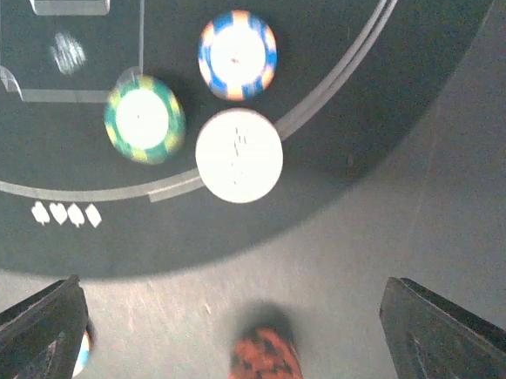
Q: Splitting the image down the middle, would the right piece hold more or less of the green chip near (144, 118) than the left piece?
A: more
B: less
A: B
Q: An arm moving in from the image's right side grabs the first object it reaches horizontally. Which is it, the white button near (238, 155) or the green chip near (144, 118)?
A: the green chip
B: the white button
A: B
